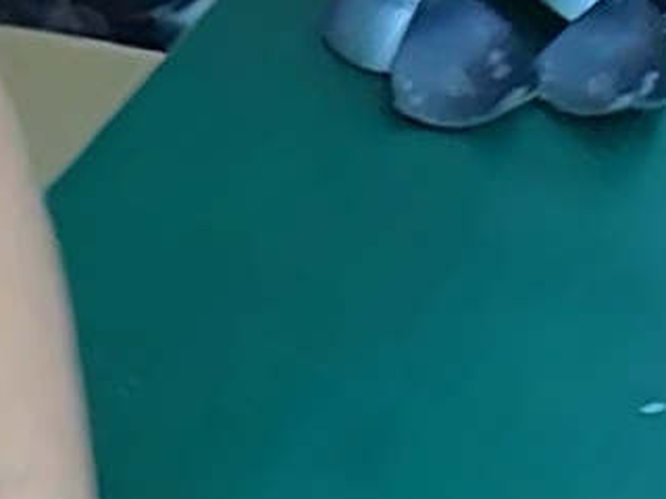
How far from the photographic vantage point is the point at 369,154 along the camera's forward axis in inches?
17.70

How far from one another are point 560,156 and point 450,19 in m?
0.071

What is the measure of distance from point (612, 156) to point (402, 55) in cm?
8.9

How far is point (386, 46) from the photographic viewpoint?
1.578ft

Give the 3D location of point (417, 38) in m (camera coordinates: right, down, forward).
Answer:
(0.032, -0.081, 0.476)

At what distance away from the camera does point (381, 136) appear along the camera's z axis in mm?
462

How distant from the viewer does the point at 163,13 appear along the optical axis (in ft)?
3.143

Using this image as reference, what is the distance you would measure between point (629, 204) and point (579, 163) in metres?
0.025

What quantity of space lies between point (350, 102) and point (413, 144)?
39 millimetres

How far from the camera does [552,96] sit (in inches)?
18.59

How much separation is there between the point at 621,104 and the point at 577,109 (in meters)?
0.017

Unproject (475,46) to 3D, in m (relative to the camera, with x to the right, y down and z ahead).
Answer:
(0.055, -0.078, 0.479)

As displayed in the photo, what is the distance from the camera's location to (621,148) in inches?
18.03

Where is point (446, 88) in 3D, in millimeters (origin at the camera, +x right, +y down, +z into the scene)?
(43, -61, 472)

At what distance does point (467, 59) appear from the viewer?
1.566ft

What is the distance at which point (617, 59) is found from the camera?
1.564ft

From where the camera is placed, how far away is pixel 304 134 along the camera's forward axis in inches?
18.29
